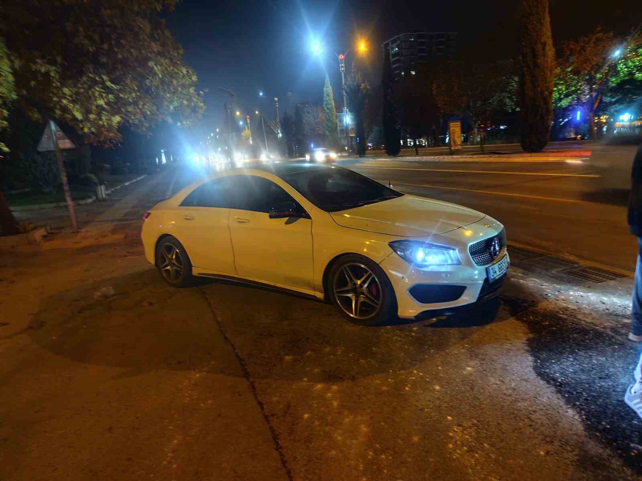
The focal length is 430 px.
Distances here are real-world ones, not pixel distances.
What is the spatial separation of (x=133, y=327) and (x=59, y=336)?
2.52 ft

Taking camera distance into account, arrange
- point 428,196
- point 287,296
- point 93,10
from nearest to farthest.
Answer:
1. point 287,296
2. point 93,10
3. point 428,196

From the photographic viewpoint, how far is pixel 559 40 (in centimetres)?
3234

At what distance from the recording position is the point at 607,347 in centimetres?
341

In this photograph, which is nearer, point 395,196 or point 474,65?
point 395,196

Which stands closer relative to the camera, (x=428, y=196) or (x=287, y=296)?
(x=287, y=296)

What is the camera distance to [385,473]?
92.4 inches

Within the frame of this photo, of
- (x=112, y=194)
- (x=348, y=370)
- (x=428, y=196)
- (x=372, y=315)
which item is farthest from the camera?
(x=112, y=194)

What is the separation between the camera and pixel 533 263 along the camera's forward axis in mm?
5688

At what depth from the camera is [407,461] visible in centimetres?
242

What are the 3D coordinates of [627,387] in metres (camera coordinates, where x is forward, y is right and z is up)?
(2.89, 2.05, -0.98)

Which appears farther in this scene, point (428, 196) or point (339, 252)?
point (428, 196)

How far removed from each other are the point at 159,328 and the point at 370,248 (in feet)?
7.90

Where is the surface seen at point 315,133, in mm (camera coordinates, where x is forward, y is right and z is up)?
(74625, -932, 18470)

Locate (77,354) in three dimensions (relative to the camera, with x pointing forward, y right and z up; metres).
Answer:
(4.13, -2.32, -1.09)

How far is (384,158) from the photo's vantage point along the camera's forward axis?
39.6 m

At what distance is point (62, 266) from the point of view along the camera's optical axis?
7852 mm

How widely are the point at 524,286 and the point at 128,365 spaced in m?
4.17

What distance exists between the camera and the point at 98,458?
2662 mm

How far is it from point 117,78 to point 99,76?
1.32ft

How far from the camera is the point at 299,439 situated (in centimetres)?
267

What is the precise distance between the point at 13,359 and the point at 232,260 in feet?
7.54

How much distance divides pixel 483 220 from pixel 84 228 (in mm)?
10901
